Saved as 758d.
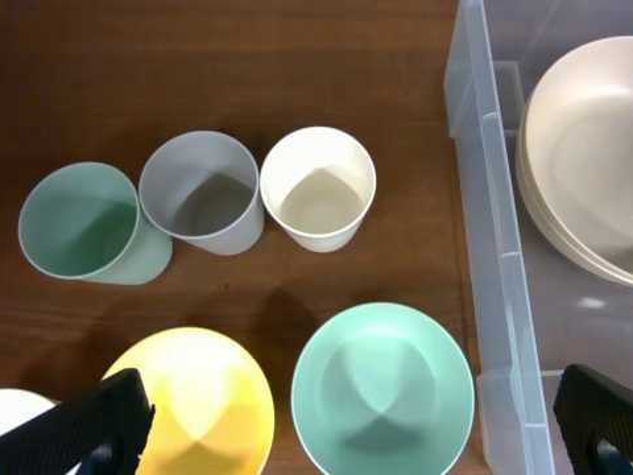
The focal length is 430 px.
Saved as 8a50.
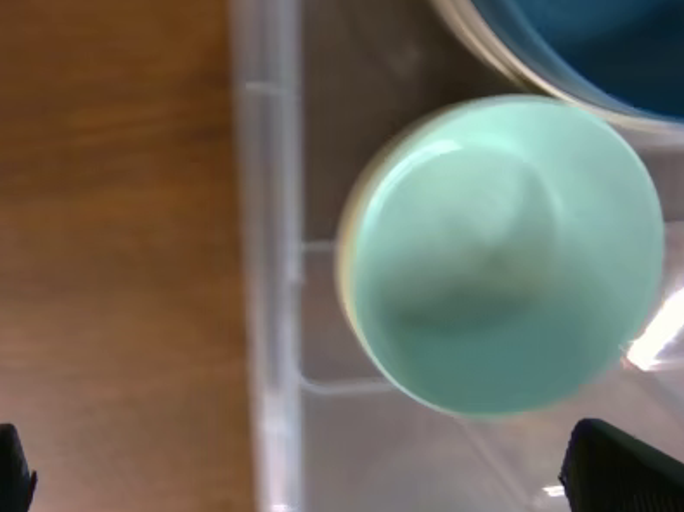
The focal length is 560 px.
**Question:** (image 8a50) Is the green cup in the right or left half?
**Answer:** right

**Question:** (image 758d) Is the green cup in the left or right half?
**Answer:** left

